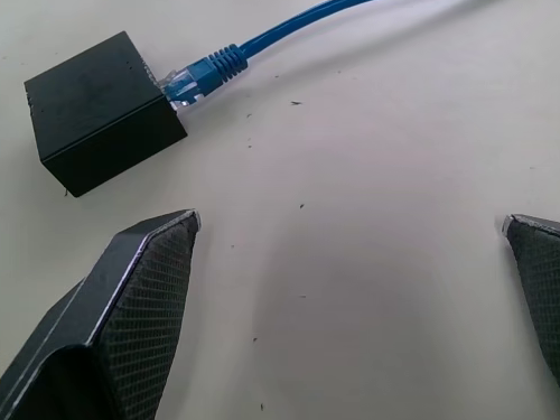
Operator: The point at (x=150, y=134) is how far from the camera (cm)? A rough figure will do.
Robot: It's 14 cm away.
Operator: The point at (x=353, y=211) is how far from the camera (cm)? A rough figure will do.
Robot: It's 11 cm away.
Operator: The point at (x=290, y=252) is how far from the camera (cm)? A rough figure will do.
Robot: It's 11 cm away.
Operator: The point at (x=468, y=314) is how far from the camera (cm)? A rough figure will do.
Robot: It's 9 cm away.
